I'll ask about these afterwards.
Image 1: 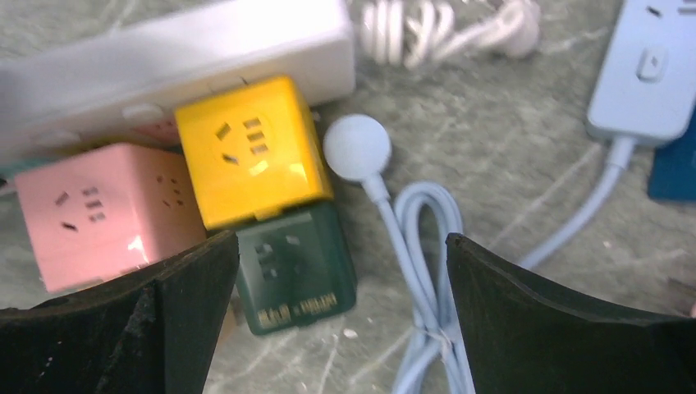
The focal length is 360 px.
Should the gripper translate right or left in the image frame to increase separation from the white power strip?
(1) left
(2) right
2
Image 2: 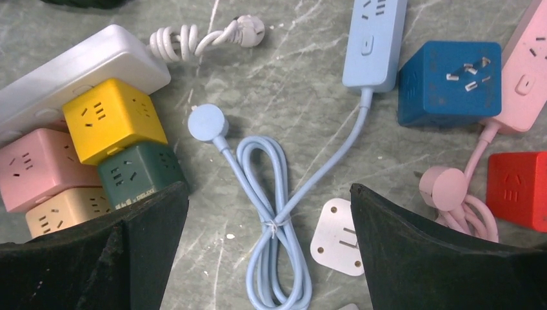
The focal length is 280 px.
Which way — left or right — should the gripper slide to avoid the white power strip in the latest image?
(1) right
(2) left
1
